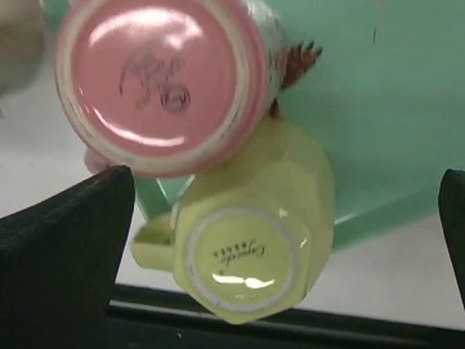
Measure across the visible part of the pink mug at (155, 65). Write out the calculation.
True span ~ 8.4 cm
Endpoints: (66, 17), (258, 121)
Span in the image = sqrt((258 - 66)**2 + (121 - 17)**2) = 218 px
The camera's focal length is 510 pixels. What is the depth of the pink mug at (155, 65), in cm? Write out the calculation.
Depth = focal length * true span / span in the image = 510 * 8.4 / 218 = 19.7 cm
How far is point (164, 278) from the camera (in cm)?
33.7
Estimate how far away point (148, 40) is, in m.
0.195
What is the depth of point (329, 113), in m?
0.311
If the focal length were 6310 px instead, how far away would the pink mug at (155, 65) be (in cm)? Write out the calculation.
Depth = focal length * true span / span in the image = 6310 * 8.4 / 218 = 243.1 cm
